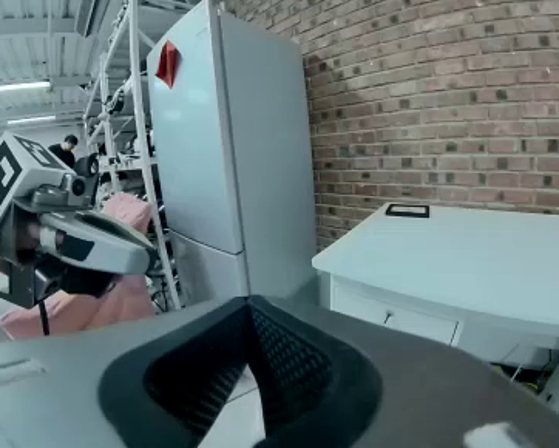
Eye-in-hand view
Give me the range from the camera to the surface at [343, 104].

Looks like 976 mm.

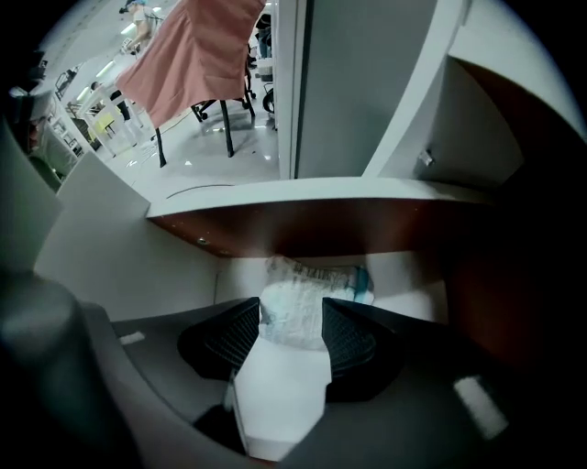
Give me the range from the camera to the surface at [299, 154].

Looks like 422 mm.

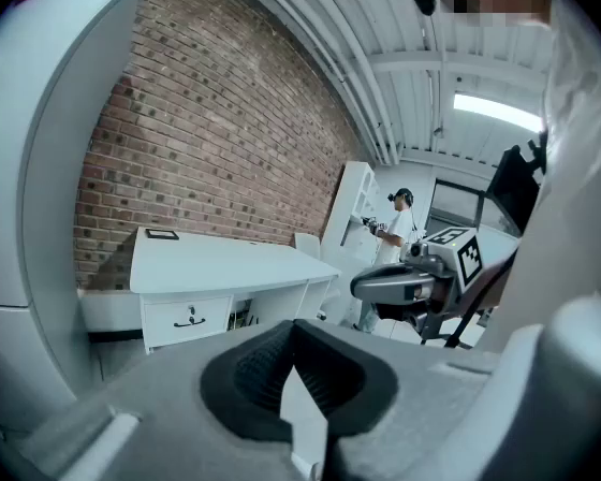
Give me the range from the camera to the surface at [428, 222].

Looks like 2642 mm.

